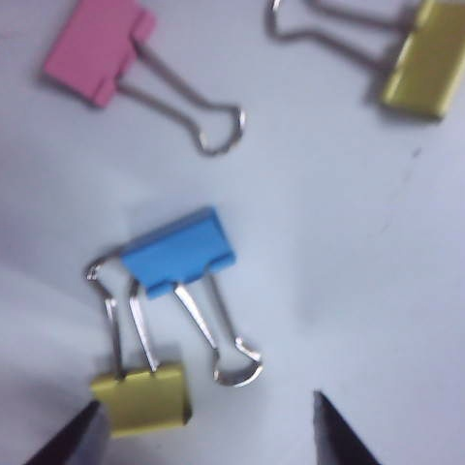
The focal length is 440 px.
A vertical line starts at the photo's centre and slides sideways. To reach a side edge without ever crossing the yellow clip at (435,53), which way should it slide, left or right?
[A] left
[B] right
A
If the yellow clip at (435,53) switched sides relative to the gripper, would it end up on the camera's right?
[A] yes
[B] no
B
If objects in the photo were listed from top to bottom, which of the yellow clip at (435,53) or the blue clip at (188,249) would come earlier?
[A] the yellow clip
[B] the blue clip
A
